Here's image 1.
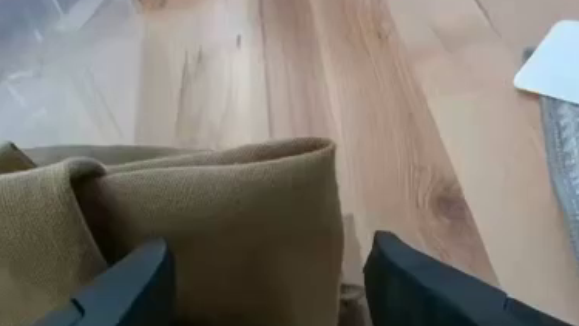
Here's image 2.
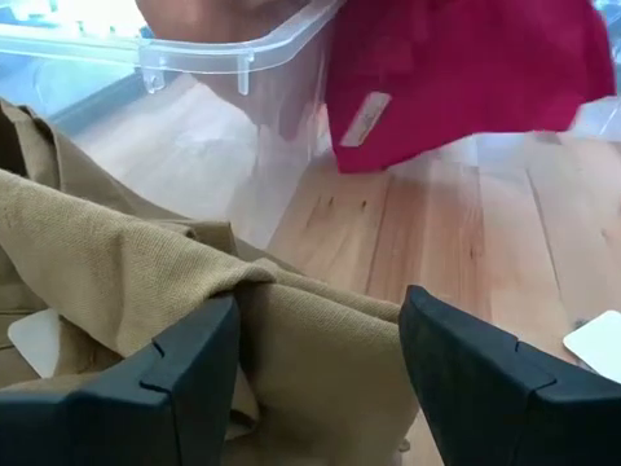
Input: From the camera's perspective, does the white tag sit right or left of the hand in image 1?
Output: right
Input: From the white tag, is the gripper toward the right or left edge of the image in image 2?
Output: left
